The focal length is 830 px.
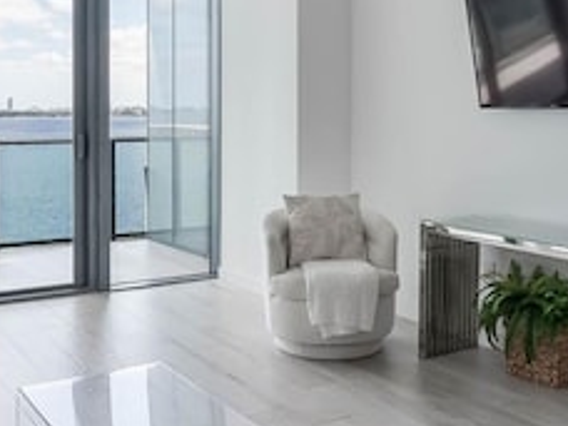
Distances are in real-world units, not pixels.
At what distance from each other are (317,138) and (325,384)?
181 cm

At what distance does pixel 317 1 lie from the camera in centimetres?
514

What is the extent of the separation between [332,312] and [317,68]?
1.76m

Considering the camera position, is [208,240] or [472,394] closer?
[472,394]

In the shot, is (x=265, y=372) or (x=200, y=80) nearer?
(x=265, y=372)

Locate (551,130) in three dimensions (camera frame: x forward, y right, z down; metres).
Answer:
(4.05, 1.31, -0.41)

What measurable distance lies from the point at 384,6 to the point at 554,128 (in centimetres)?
147

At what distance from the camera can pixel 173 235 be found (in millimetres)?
6305

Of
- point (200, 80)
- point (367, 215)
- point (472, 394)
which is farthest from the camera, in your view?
point (200, 80)

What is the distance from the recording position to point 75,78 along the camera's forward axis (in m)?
5.51

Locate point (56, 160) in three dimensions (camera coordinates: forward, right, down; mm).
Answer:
(5696, -1576, -373)

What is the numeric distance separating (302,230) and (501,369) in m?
1.21

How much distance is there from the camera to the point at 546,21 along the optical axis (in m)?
3.83

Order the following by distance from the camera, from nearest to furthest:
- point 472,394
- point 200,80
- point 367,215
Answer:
point 472,394, point 367,215, point 200,80

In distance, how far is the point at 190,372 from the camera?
407 centimetres

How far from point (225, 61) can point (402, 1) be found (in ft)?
5.03

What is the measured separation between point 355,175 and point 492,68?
141cm

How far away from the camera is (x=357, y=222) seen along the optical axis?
14.9ft

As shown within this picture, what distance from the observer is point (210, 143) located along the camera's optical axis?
6.10 metres

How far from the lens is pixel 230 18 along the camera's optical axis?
579 centimetres

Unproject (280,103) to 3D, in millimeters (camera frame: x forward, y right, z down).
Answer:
(5317, -25, -719)

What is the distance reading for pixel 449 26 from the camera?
179 inches
